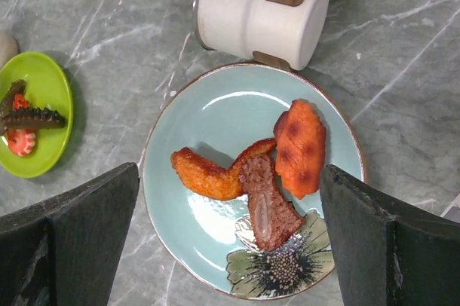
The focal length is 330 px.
quick one: gripper goes right, does it move away from the light blue plate near column 220, row 115?
(A) No (B) Yes
(B)
Imagine someone sliding the green plate near column 32, row 66 over to the white cup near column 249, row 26. Right or left, in the image?
(A) right (B) left
(A)
Suppose the white cup doesn't move. Would the green plate near column 32, row 66 have to travel farther from the camera or closer to the camera to reach it?
(A) closer (B) farther
(A)
If the camera-carrying gripper advances 30 centimetres, do the fingertips stop short of the point even with the light blue plate near column 220, row 115?
(A) Yes (B) No
(B)
